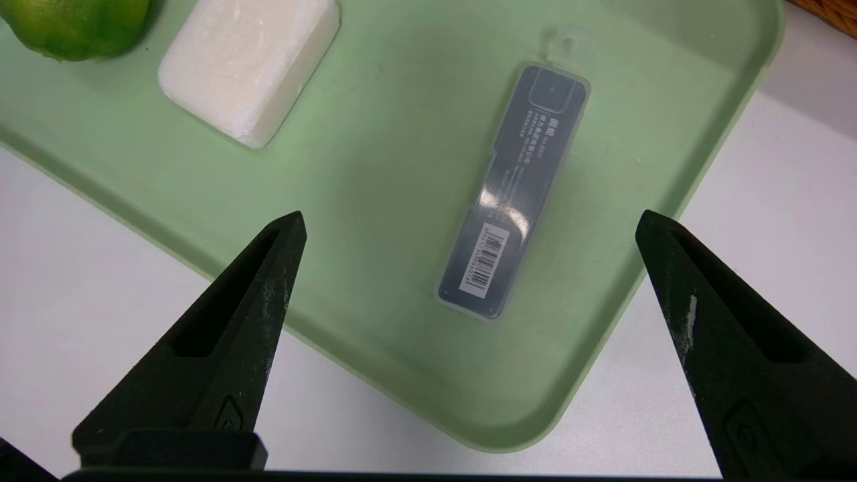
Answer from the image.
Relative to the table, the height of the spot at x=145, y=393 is 16.3 centimeters.
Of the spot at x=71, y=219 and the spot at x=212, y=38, the spot at x=212, y=38 is higher.
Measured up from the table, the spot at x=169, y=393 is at 16.3 centimeters.
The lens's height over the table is 22.5 centimeters.
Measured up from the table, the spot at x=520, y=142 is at 1.6 centimeters.
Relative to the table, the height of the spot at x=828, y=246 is 0.0 centimeters.
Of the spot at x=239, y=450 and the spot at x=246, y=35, the spot at x=239, y=450 is higher.
